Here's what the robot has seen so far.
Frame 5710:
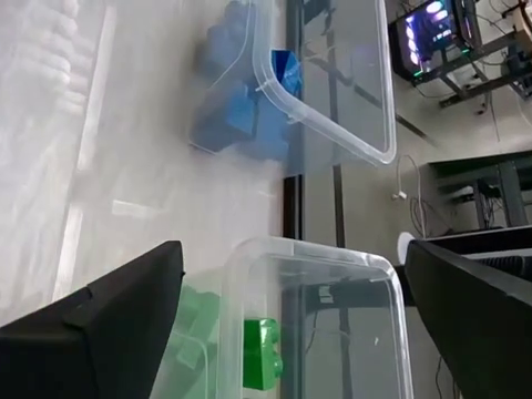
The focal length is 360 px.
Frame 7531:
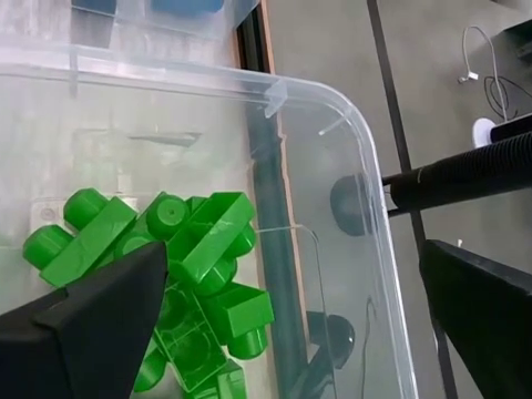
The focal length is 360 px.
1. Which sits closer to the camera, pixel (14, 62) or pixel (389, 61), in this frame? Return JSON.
{"value": "pixel (14, 62)"}
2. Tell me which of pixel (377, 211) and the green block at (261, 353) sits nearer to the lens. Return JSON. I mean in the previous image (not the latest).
{"value": "green block at (261, 353)"}
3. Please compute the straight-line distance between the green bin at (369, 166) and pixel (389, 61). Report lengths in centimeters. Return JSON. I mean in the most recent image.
{"value_cm": 191}
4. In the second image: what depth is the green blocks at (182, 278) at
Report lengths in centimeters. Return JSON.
{"value_cm": 20}
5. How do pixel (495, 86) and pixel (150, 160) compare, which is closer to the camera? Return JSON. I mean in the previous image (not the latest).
{"value": "pixel (150, 160)"}
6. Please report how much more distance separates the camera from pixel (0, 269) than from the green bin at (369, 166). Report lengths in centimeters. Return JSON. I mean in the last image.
{"value_cm": 4}
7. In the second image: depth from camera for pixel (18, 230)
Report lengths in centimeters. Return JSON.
{"value_cm": 23}
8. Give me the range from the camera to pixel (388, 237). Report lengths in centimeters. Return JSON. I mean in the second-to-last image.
{"value_cm": 235}
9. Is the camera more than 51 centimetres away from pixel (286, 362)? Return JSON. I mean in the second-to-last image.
{"value": false}
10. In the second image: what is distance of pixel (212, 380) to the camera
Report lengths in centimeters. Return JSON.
{"value_cm": 23}
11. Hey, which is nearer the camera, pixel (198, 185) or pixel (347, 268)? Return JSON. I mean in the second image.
{"value": "pixel (347, 268)"}
